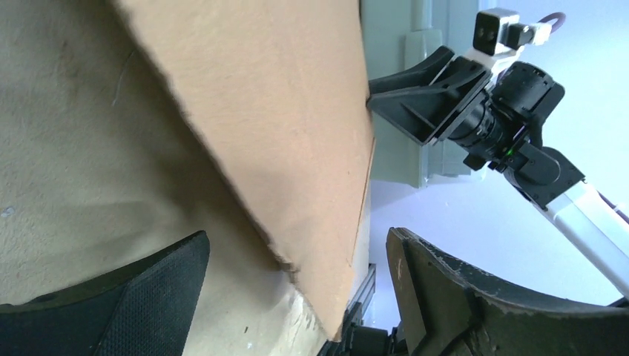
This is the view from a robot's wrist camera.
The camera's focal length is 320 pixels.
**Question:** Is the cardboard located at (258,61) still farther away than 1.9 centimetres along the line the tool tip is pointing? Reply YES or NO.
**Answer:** YES

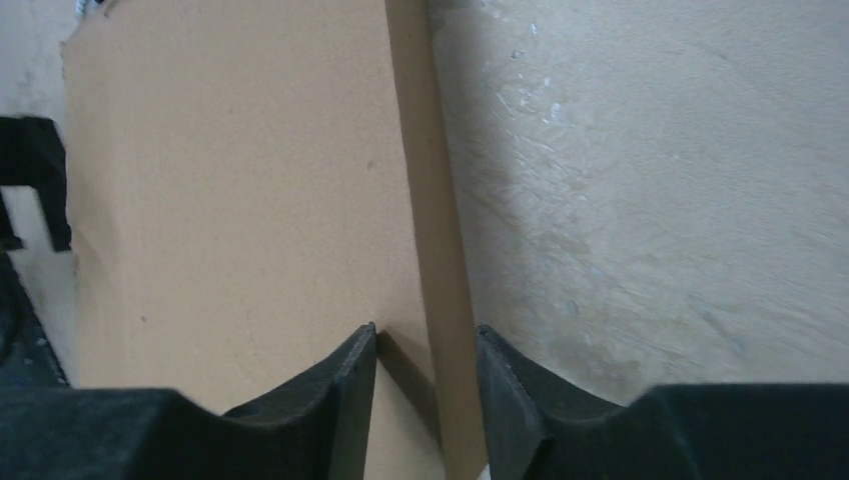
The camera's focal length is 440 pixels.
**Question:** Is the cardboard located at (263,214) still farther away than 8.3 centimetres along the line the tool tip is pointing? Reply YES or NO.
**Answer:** NO

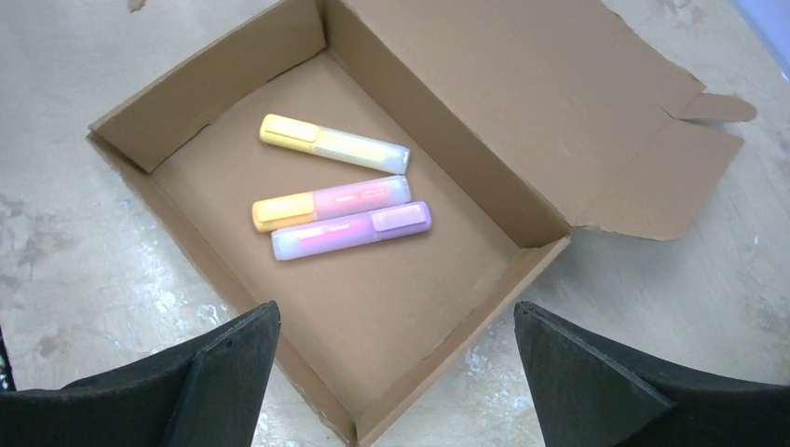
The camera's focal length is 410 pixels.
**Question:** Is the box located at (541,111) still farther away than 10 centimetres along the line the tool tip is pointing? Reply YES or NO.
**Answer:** YES

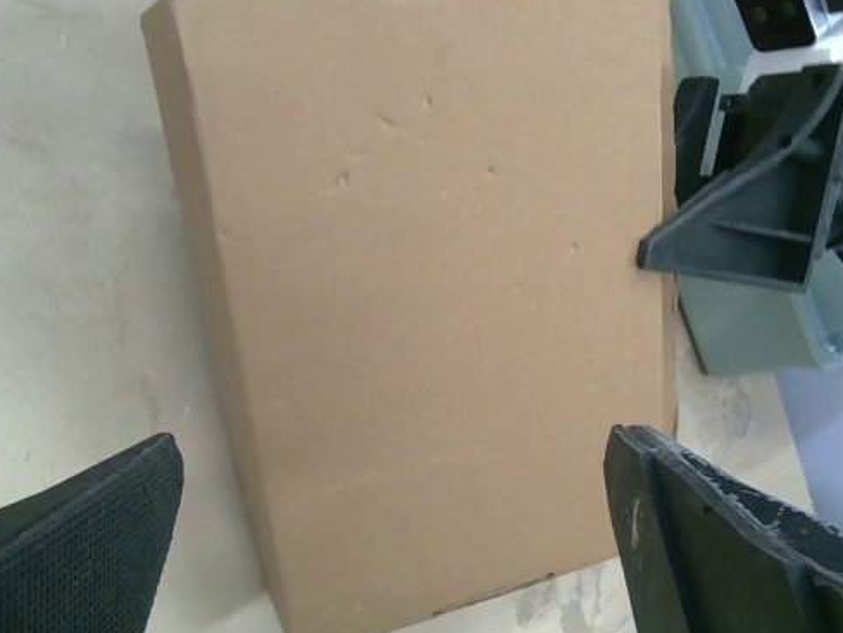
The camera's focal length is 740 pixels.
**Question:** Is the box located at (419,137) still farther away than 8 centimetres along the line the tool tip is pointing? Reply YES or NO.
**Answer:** YES

